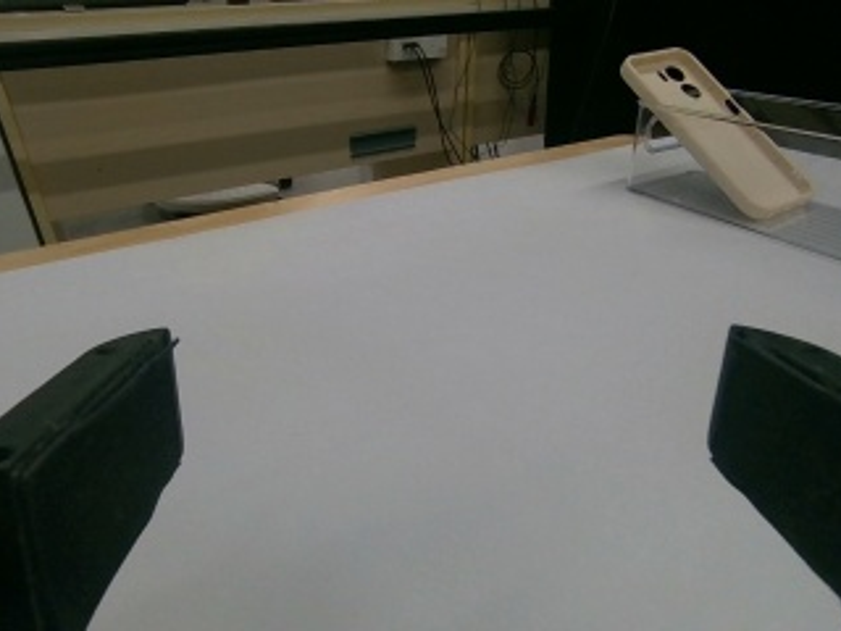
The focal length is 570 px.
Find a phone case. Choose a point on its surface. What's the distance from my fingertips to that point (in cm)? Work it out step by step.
Where the fingertips would meet: at (430, 353), depth ≈ 11.4 cm
Phone case: at (758, 177), depth ≈ 42.2 cm
Ahead = object depth − fingertip depth = 42.2 − 11.4 = 30.8 cm
Right of the fingertips ≈ 27.0 cm
Down from the fingertips ≈ -11.0 cm
Straight-line distance = √(ahead² + right² + down²) = √(30.8² + 27.0² + (-11.0)²) = 42.4 cm
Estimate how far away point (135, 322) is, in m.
0.318
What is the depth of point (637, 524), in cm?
19.2
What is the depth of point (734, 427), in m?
0.090
